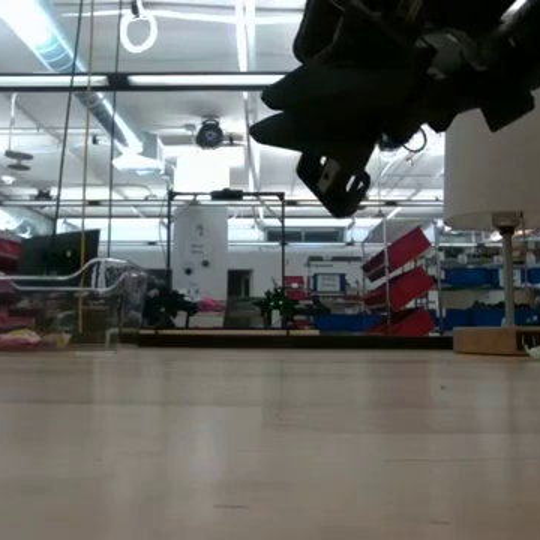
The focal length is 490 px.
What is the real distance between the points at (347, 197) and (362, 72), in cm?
9.4
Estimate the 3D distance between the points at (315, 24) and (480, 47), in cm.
10.6
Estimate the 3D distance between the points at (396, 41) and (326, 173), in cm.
11.4
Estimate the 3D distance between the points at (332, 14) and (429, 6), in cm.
7.6
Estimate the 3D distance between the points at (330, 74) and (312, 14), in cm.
9.1
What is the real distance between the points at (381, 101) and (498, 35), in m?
0.13
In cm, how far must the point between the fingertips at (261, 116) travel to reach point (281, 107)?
1.3
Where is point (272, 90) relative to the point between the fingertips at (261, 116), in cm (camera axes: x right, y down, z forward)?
0.5, -1.1, -0.8
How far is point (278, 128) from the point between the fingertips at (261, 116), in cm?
1.5
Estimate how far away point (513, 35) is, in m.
0.33
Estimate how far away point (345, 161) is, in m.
0.30
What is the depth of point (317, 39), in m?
0.33
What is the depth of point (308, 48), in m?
0.34
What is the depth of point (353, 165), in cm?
30.2
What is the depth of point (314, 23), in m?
0.32
